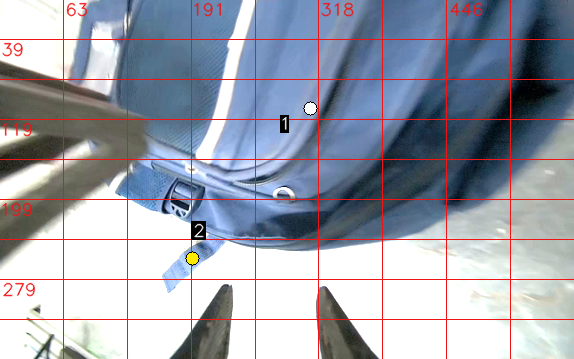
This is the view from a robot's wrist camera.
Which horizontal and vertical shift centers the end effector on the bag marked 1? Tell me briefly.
The move is 2.0 cm right and 7.1 cm up.
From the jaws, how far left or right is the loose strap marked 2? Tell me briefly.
Probably 9.8 cm left.
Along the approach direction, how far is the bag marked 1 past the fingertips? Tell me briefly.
4.9 cm or so.
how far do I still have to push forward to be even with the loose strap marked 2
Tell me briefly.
Estimated 11.6 cm.
